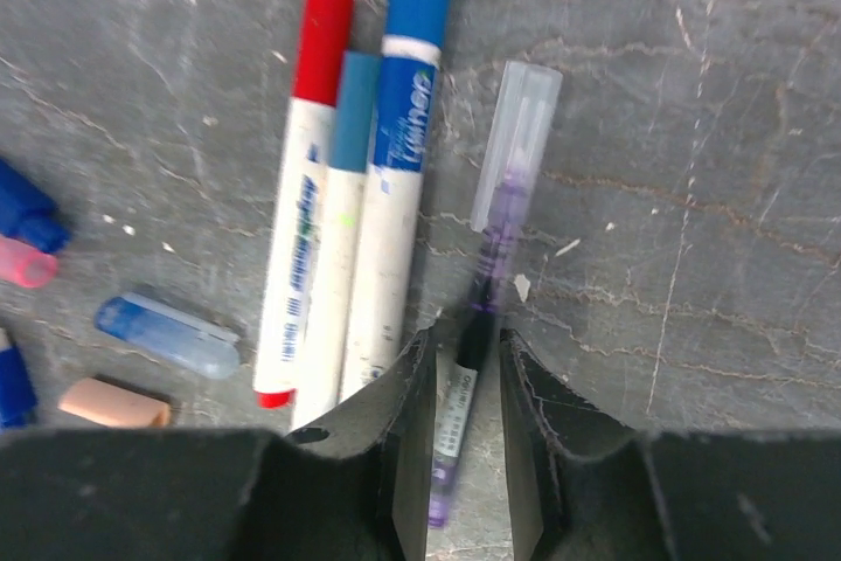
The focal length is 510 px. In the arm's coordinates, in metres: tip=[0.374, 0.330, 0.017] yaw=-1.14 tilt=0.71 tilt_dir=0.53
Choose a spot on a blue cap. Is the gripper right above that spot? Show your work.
Blue cap: pixel (361, 64)
Where the gripper would land: (469, 335)
Error right in the picture: about -0.027 m
Error up in the picture: about 0.075 m
Picture right, in the arm's axes = (cos(yaw), sin(yaw)) = (cos(-1.14), sin(-1.14)) = (0.418, -0.909)
Picture up, in the arm's axes = (-sin(yaw), cos(yaw)) = (0.909, 0.418)
Move = error right * picture right + error up * picture up = -0.027 * (0.418, -0.909) + 0.075 * (0.909, 0.418) = (0.057, 0.056) m
Target = tip + move = (0.374, 0.330) + (0.057, 0.056) = (0.431, 0.386) m
Distance to move = sqrt(0.057^2 + 0.056^2) = 0.080 m
Lined up (within 0.02 m)? 0.080 >= 0.02, so no
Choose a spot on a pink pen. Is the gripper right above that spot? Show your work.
Pink pen: pixel (13, 262)
Where the gripper would land: (469, 335)
Error right in the picture: about -0.141 m
Error up in the picture: about 0.021 m
Picture right, in the arm's axes = (cos(yaw), sin(yaw)) = (cos(-1.14), sin(-1.14)) = (0.418, -0.909)
Picture up, in the arm's axes = (-sin(yaw), cos(yaw)) = (0.909, 0.418)
Move = error right * picture right + error up * picture up = -0.141 * (0.418, -0.909) + 0.021 * (0.909, 0.418) = (-0.040, 0.137) m
Target = tip + move = (0.374, 0.330) + (-0.040, 0.137) = (0.334, 0.467) m
Distance to move = sqrt((-0.040)^2 + 0.137^2) = 0.143 m
Lined up (within 0.02 m)? 0.143 >= 0.02, so no
